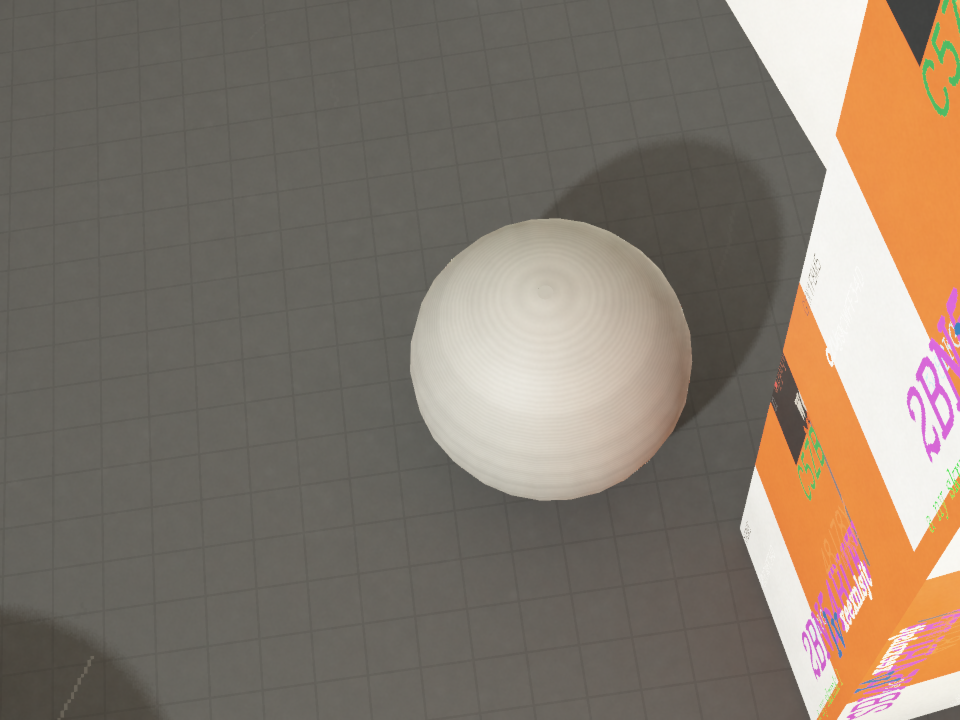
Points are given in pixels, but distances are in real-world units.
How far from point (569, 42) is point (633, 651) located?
155mm

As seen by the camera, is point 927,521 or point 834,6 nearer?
point 927,521

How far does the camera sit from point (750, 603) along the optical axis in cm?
30.4

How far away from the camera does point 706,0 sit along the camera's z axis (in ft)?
1.22

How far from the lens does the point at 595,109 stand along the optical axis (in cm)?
36.1

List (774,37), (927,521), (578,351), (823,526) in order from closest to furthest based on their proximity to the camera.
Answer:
1. (927,521)
2. (823,526)
3. (578,351)
4. (774,37)

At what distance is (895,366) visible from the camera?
18.3cm

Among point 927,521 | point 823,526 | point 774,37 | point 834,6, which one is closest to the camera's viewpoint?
point 927,521

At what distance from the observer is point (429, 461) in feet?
1.06

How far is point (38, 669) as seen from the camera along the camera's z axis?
31.0 cm

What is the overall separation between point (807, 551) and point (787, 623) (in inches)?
1.49

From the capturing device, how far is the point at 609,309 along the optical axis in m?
0.28

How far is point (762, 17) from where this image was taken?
1.156ft

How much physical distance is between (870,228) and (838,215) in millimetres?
11

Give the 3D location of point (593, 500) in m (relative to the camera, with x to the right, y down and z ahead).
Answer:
(0.024, 0.030, 0.317)

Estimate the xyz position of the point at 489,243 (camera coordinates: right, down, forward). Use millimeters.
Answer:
(2, -23, 289)

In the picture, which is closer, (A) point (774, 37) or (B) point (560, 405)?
(B) point (560, 405)

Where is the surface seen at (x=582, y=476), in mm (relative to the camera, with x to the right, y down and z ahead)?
(20, 22, 284)

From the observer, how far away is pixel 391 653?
1.003 feet

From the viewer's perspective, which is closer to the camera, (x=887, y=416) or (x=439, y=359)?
(x=887, y=416)

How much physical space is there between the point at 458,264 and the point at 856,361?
4.25 inches

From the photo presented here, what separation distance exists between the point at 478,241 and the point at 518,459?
4.5 centimetres

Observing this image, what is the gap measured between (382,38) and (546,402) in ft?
0.46
